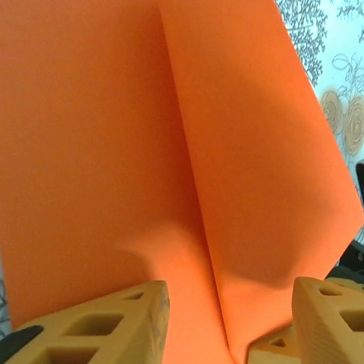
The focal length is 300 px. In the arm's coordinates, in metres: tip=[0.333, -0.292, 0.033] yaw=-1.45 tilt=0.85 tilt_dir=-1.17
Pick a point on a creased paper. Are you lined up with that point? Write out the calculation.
Creased paper: pixel (235, 151)
Going straight down, the gripper lands at: (188, 270)
Gap right in the picture ≈ -0.001 m
Gap up in the picture ≈ 0.044 m
Picture right, in the arm's axes = (cos(yaw), sin(yaw)) = (cos(-1.45), sin(-1.45)) = (0.121, -0.993)
Picture up, in the arm's axes = (-sin(yaw), cos(yaw)) = (0.993, 0.121)
Move = gap right × picture right + gap up × picture up = -0.001 × (0.121, -0.993) + 0.044 × (0.993, 0.121) = (0.044, 0.006) m
New position = tip + move = (0.333, -0.292) + (0.044, 0.006) = (0.377, -0.286) m
Distance to move = √(0.044² + 0.006²) = 0.044 m
Lined up (within 0.02 m)? 0.044 ≥ 0.02, so no
